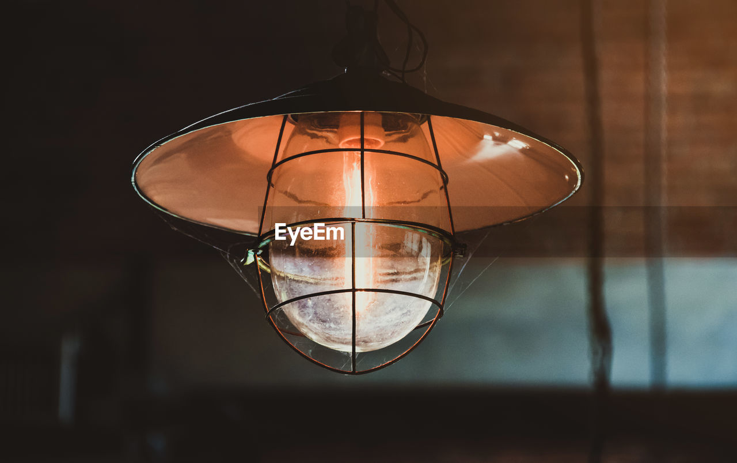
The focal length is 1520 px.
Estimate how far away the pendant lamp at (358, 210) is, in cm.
107.3
